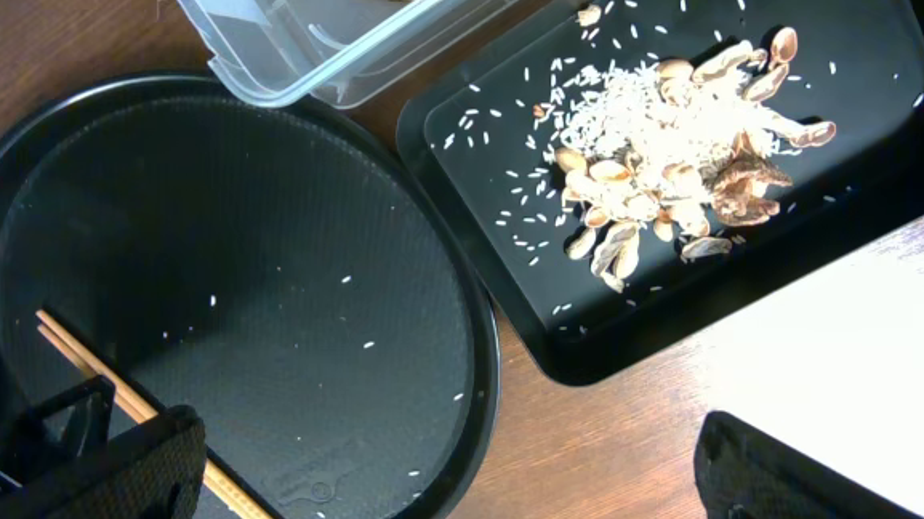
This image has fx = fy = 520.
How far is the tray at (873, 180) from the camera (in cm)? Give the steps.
True span ~ 26.4 cm
Opposite edges: (465, 244), (912, 12)
Apparent span = sqrt((912 - 465)**2 + (244 - 12)**2) = 504 px
Distance from the camera = focal length * true span / apparent span = 520 * 26.4 / 504 = 27.2 cm
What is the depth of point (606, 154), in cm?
29.4
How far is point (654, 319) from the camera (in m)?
0.310
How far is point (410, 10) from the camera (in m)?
0.190
